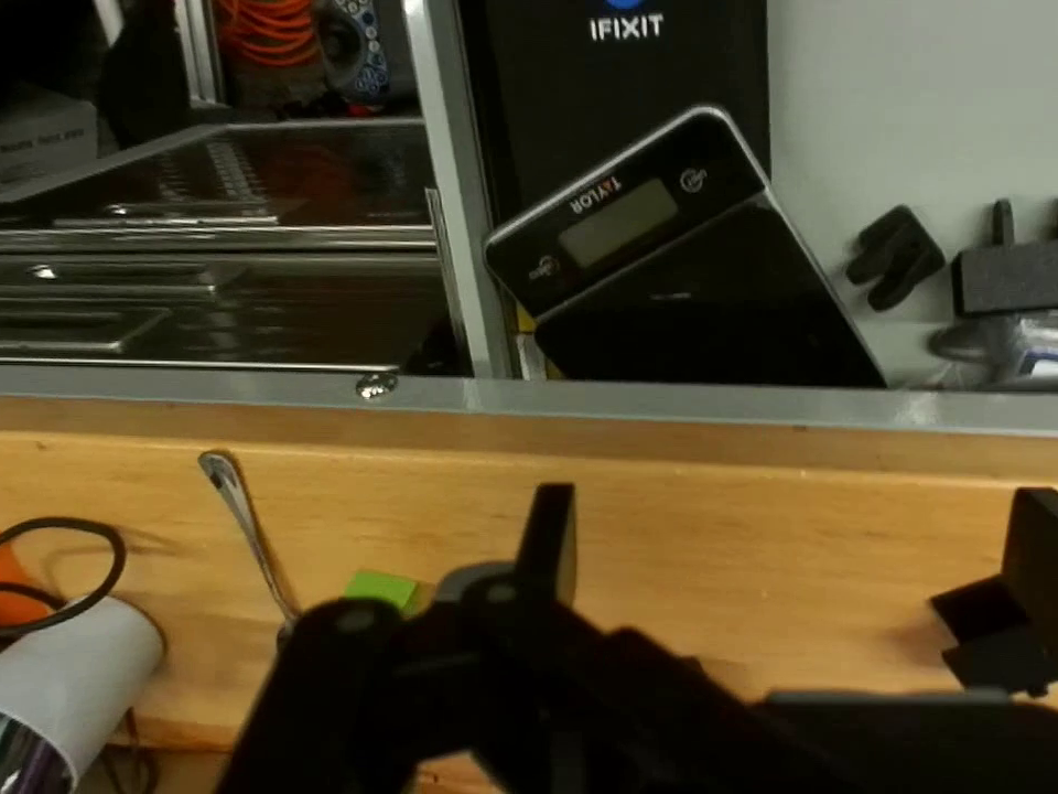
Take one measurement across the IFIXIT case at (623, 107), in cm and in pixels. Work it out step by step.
Physical size ≈ 14.7 cm
Edge pixels: (475, 112), (768, 104)
Size in pixels = sqrt((768 - 475)^2 + (112 - 104)^2) = 293 px
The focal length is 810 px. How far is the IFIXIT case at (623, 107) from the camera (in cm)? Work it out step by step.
Distance from the camera = focal length * physical size / size in pixels = 810 * 14.7 / 293 = 40.6 cm
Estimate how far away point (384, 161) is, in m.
0.855
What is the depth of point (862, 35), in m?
0.386
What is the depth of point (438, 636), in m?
0.112
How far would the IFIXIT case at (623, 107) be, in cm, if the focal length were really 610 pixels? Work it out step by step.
Distance from the camera = focal length * physical size / size in pixels = 610 * 14.7 / 293 = 30.6 cm
